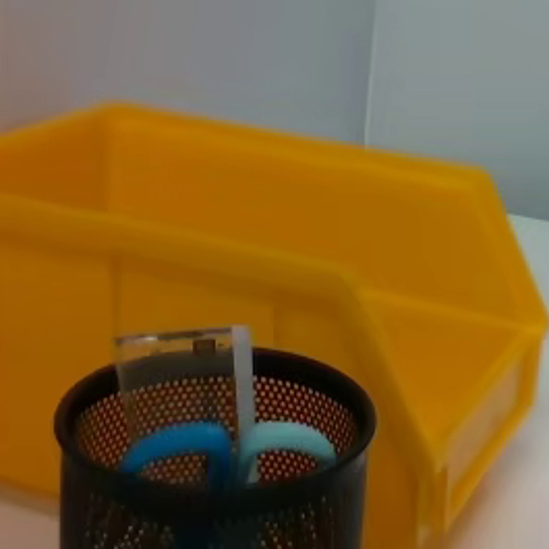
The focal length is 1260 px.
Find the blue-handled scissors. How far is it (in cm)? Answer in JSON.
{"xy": [189, 438], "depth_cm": 30.5}
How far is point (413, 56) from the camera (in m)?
0.903
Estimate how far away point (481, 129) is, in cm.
90.8
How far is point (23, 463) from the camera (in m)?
0.474
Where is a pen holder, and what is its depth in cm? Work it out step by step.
Pixel: (214, 527)
Edges: (61, 510), (361, 510)
Size in pixels = 361 - 61 = 300 px
Real size ≈ 7.5 cm
Depth = focal length * real size / size in pixels = 1260 * 7.5 / 300 = 31.5 cm
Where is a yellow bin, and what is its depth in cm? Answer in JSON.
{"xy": [226, 278], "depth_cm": 41.3}
